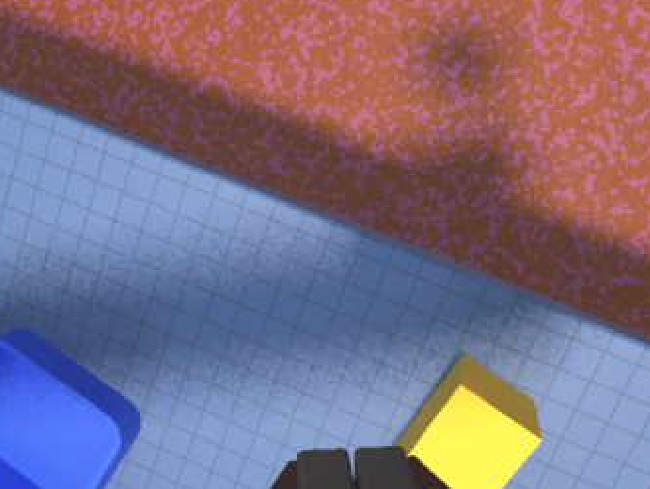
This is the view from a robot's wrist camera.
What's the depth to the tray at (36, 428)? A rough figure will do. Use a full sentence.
Looking through the camera, the tray at (36, 428) is about 50 centimetres away.
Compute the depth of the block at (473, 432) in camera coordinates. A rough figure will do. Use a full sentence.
The z-distance from the camera to the block at (473, 432) is 39 centimetres.
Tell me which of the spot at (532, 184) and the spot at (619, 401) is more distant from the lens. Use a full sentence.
Of the spot at (532, 184) and the spot at (619, 401), the more distant from the viewpoint is the spot at (532, 184).
